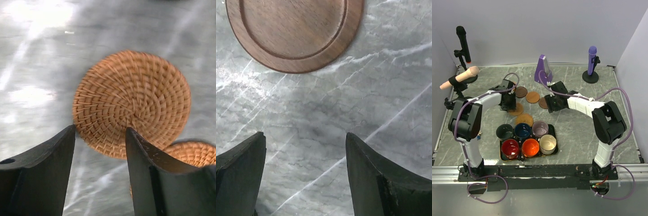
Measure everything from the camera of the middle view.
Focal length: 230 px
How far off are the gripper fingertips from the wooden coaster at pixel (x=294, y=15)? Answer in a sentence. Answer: The gap is 8.1 cm.
